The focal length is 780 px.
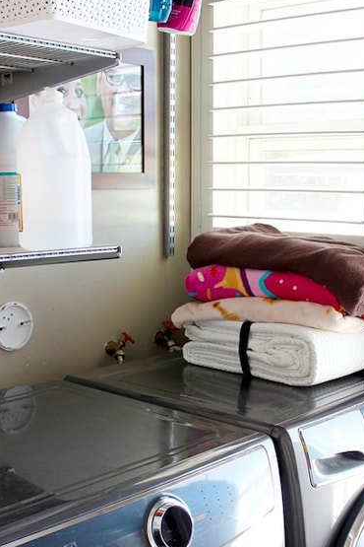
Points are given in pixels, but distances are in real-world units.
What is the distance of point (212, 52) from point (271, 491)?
142 centimetres

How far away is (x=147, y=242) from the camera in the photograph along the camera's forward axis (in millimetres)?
2347

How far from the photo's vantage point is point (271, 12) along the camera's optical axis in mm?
2325

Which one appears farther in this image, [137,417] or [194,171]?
[194,171]

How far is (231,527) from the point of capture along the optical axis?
52.8 inches

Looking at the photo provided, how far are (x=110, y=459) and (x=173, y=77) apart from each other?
135cm

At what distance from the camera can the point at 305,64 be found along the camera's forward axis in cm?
224

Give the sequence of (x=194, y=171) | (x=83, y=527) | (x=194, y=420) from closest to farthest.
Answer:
(x=83, y=527), (x=194, y=420), (x=194, y=171)

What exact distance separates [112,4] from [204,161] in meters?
1.02

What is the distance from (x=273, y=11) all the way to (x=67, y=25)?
1087 millimetres

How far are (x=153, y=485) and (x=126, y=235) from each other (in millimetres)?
1113

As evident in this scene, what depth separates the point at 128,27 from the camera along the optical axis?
1479 millimetres

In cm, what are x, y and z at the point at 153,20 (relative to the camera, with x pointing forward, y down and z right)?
(184, -57, -6)

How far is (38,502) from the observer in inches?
47.0

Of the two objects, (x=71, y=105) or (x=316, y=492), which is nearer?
(x=316, y=492)

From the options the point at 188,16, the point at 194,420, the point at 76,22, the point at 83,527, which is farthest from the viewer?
the point at 188,16

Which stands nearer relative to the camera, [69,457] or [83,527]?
[83,527]

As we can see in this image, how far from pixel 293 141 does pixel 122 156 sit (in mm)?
497

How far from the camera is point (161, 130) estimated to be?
7.80 feet

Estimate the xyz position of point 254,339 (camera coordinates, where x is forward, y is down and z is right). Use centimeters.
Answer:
(194, 17, 18)

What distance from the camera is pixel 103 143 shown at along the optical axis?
7.11ft

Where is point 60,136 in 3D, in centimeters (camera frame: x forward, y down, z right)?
(160, -27, -24)

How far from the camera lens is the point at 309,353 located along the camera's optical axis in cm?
181
